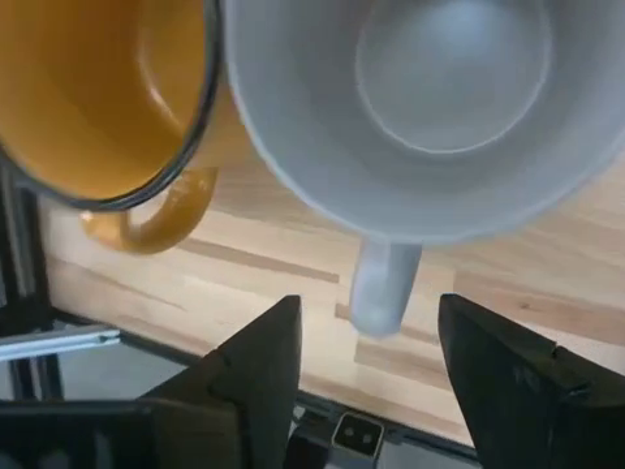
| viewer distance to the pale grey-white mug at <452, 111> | 164 millimeters |
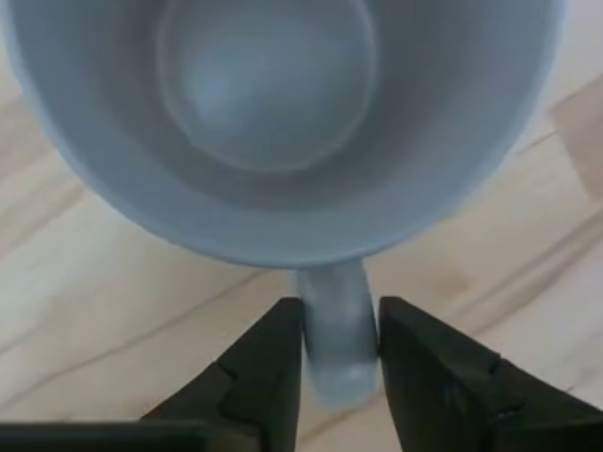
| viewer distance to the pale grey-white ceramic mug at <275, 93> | 160 millimeters |
